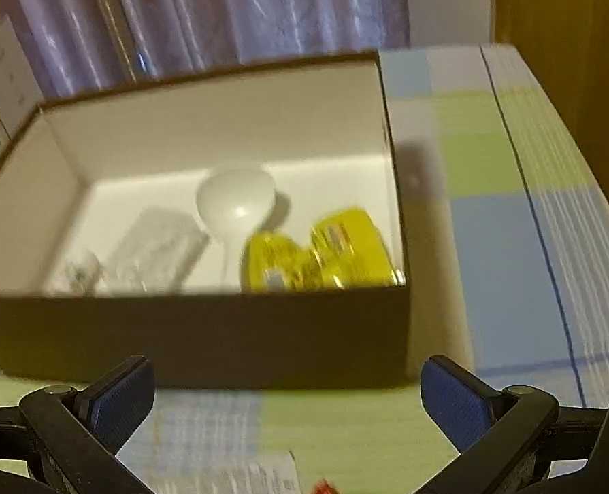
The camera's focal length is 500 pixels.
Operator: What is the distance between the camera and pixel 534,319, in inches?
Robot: 13.7 in.
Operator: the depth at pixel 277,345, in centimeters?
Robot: 30.0 cm.
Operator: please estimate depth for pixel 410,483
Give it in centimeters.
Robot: 28.7 cm.
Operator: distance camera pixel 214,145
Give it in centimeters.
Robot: 48.6 cm.
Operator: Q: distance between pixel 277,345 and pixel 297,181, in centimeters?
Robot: 21.8 cm.
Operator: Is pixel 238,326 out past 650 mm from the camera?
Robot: No.
